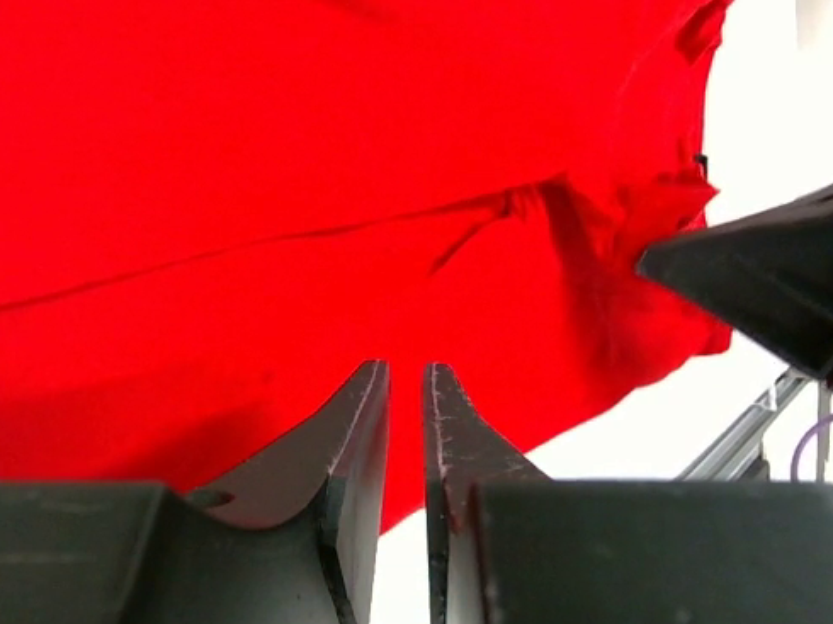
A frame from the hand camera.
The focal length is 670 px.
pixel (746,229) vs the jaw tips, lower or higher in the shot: higher
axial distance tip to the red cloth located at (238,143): 6.2cm
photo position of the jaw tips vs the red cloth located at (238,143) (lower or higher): lower
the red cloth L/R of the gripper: left
